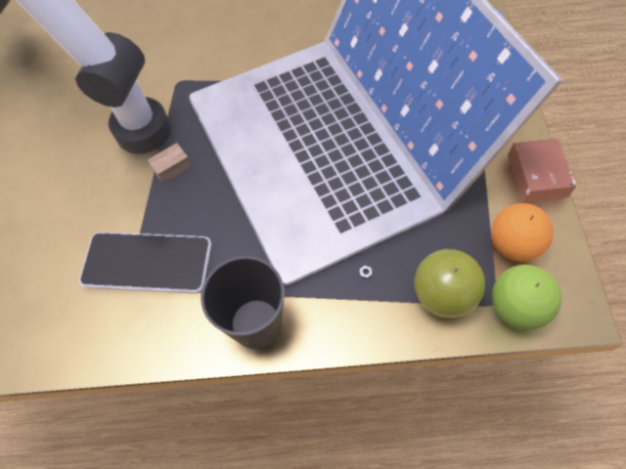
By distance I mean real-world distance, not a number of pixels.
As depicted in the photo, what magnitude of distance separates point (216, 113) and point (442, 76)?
0.302 meters

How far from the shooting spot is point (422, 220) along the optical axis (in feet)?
2.067

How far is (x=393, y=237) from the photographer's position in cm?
63.0

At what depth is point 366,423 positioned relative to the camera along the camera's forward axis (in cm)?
111.5

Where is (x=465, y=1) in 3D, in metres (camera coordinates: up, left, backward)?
(0.248, -0.161, -0.560)

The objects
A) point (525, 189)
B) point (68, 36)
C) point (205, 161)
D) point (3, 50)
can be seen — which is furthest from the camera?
point (3, 50)

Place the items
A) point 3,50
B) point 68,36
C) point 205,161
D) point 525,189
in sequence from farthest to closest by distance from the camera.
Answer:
point 3,50 > point 205,161 > point 525,189 > point 68,36

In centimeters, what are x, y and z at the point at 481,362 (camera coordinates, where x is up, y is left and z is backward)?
(-28.3, -37.2, -116.2)

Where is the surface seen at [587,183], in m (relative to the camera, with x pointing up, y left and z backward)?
(0.132, -0.706, -1.357)

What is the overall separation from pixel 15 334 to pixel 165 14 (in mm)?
526

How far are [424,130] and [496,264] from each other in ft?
0.593

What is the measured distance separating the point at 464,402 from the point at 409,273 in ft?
2.091

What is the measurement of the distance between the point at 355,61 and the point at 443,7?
16.2cm

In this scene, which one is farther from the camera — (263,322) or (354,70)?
(354,70)

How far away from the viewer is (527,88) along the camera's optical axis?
1.696 feet

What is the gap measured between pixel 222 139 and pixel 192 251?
16.4 cm

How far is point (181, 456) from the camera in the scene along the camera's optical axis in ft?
3.614

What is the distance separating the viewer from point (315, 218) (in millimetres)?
637

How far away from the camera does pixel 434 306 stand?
0.548m

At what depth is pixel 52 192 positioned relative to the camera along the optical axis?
0.686 meters

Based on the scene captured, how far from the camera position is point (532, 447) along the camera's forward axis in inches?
42.55

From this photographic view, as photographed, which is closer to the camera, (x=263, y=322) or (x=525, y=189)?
(x=263, y=322)
